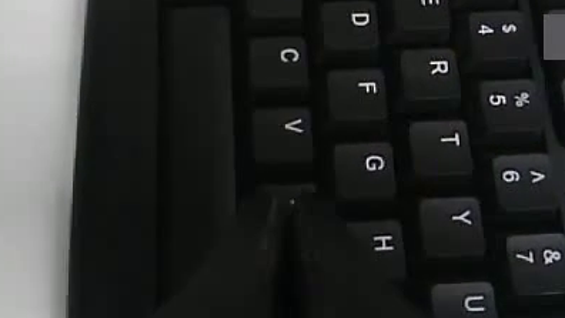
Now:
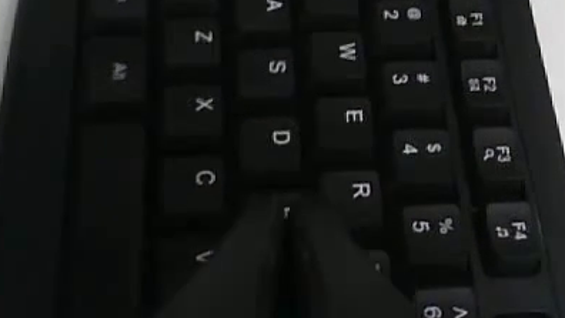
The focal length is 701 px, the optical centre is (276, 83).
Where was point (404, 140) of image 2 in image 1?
[479, 21]
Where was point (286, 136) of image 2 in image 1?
[364, 18]
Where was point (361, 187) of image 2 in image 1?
[439, 64]
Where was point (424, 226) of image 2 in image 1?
[501, 99]
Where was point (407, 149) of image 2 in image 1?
[483, 29]
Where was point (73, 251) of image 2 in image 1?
[169, 123]
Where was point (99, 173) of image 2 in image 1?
[188, 52]
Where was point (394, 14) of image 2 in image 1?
out of view
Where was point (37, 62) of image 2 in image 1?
out of view
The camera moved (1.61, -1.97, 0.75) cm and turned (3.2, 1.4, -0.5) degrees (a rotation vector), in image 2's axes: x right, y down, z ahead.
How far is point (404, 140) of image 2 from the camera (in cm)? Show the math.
Match in image 1: (479, 21)
Lens distortion: small
Without the rotation = (479, 21) rotated by (-3.2, -1.4, 0.5) degrees = (460, 62)
Shift in y = 62 - 140 = -78 px
Pixels from centre = 62 - 83 = -21 px
Depth = (focal length * move down - pixels from centre * move ahead) / shift = (701 * (-1.97) - (-21) * 0.75) / (-78) = (-1380.97 - (-15.75)) / (-78) = -1365.22 / (-78) = 17.5 cm
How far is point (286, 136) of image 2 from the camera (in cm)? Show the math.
Match in image 1: (364, 18)
Lens distortion: small
Without the rotation = (364, 18) rotated by (-3.2, -1.4, 0.5) degrees = (347, 58)
Shift in y = 58 - 136 = -78 px
Pixels from centre = 58 - 83 = -25 px
Depth = (focal length * move down - pixels from centre * move ahead) / shift = (701 * (-1.97) - (-25) * 0.75) / (-78) = (-1380.97 - (-18.75)) / (-78) = -1362.22 / (-78) = 17.5 cm
